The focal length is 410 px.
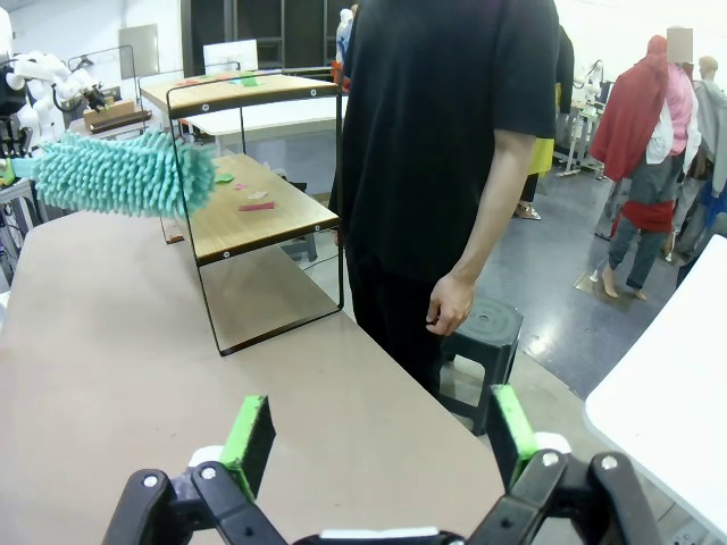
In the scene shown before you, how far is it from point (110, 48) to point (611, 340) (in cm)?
680.6

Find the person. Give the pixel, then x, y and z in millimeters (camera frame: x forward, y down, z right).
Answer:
[443, 136], at (602, -227, 124)

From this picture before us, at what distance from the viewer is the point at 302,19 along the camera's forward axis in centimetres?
639.4

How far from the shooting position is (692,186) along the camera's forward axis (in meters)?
2.26

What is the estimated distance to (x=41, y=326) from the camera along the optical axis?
576 millimetres

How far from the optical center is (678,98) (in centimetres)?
147.7

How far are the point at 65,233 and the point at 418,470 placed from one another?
102.7 cm

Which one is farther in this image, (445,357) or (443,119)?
(445,357)

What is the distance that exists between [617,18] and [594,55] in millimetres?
626

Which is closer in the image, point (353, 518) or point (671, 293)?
point (353, 518)

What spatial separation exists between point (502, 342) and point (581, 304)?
1.16 metres

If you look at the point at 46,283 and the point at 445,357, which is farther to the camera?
the point at 445,357

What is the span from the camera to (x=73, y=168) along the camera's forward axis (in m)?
0.43

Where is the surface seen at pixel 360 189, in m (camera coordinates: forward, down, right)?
(0.760, -0.177, -0.006)

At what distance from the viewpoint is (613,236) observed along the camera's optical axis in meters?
2.06

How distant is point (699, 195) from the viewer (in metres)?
2.31

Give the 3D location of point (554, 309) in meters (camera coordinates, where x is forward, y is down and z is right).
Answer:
(2.052, 0.144, 1.035)

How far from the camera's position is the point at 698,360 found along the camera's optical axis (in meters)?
0.54
